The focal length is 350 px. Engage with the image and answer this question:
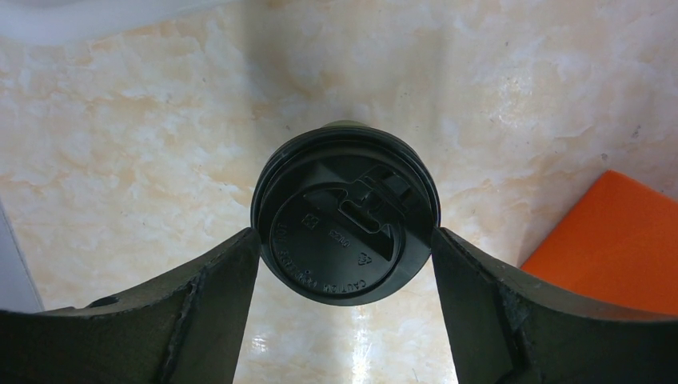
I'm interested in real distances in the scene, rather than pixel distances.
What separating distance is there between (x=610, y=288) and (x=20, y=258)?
468 millimetres

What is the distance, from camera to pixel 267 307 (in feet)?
1.055

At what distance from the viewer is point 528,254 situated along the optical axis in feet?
0.952

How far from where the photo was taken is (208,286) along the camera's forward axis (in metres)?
0.093

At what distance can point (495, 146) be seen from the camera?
25.6cm

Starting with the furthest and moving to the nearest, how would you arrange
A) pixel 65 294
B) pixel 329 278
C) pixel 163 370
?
pixel 65 294 > pixel 329 278 > pixel 163 370

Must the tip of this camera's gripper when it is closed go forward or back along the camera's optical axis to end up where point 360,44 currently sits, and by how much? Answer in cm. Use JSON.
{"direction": "forward", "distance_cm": 8.4}

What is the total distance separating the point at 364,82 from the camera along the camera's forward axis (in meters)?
0.243

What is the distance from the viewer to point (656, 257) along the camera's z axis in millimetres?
196

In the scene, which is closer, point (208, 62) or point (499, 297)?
point (499, 297)

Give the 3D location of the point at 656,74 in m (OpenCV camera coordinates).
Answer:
(0.213, -0.080, 0.234)

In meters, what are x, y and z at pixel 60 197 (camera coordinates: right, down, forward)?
(-0.237, 0.004, 0.285)

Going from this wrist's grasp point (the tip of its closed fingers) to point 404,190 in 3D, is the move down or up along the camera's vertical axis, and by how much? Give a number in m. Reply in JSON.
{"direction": "up", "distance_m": 0.020}

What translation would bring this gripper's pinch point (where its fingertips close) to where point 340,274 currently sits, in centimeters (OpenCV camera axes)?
(-0.2, 1.9, 1.1)

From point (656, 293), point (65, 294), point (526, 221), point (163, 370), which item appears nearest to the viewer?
point (163, 370)

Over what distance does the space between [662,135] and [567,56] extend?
0.097 m

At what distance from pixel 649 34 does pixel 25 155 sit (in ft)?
1.520

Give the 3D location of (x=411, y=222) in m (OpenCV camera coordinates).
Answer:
(0.029, 0.013, 0.150)

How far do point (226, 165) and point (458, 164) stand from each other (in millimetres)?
179

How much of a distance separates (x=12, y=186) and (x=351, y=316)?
309mm

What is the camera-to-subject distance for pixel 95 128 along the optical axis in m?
0.262

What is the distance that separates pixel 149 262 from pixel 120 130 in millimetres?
119

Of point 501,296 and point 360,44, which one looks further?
point 360,44

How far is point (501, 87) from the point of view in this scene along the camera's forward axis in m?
0.240

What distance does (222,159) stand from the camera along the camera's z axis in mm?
268

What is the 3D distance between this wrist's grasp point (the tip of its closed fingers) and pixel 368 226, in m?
0.012
